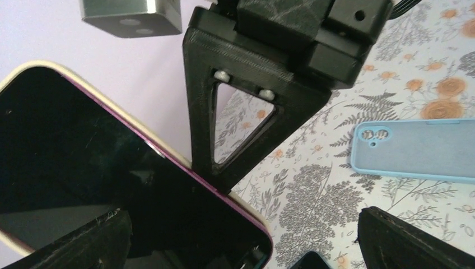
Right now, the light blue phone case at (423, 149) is 0.30m from the gripper tips.
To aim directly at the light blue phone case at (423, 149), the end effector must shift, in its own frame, down.
